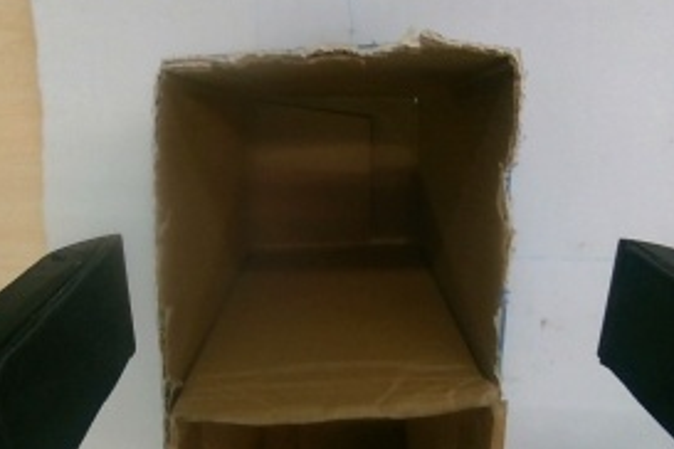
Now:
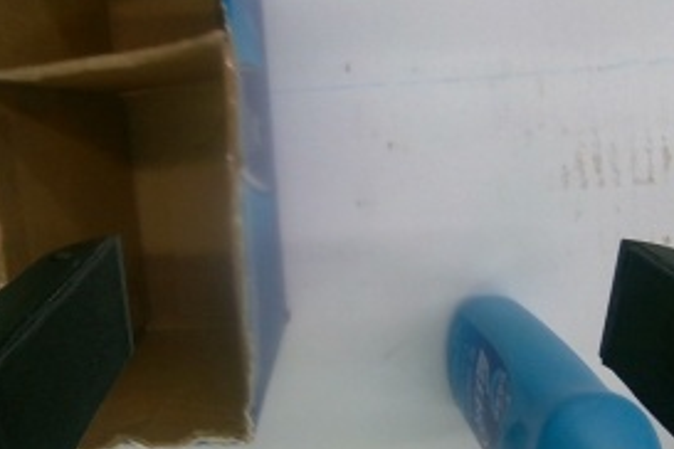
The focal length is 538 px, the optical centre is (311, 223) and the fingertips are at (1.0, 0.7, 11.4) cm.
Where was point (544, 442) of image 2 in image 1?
out of view
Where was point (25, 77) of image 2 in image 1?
[254, 421]
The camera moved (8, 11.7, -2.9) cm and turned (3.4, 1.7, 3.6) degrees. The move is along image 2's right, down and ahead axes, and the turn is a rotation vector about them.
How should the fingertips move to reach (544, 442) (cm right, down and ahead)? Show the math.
In image 1: out of view, so can't triangulate
Depth ≈ 20.4 cm
Right of the camera = (x − centre x) × depth ÷ focal length = (544 − 311) × 20.4 ÷ 538 = 8.8 cm
Down from the camera = (y − centre y) × depth ÷ focal length = (442 − 223) × 20.4 ÷ 538 = 8.3 cm
Offset = (right, down, depth) − fingertips = (8.8, 8.3, 20.4) − (1.0, 0.7, 11.4) = (7.8, 7.6, 9.0) cm
If I closed now, would that point be between the fingertips? no
